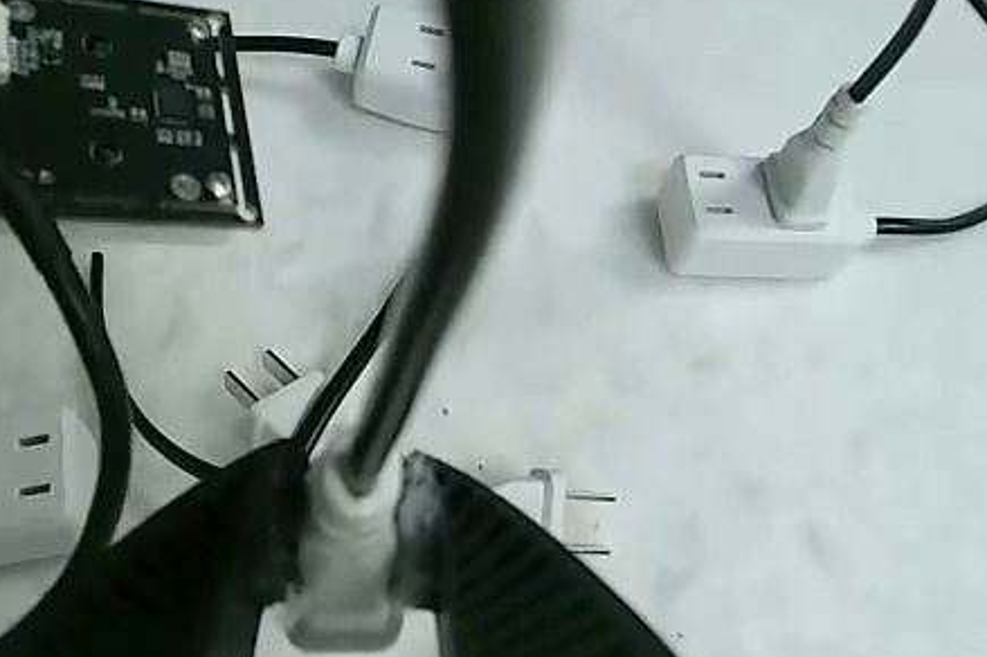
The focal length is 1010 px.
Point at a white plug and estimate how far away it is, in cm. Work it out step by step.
Location: (396, 61)
Opposite edges: (392, 7), (392, 118)
Apparent span = 118 - 7 = 111 px
Actual span ≈ 3.0 cm
Distance from the camera = focal length · actual span / apparent span = 1010 · 3.0 / 111 = 27.3 cm
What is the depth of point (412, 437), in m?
0.25
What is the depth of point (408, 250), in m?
0.28
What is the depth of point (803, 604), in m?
0.23
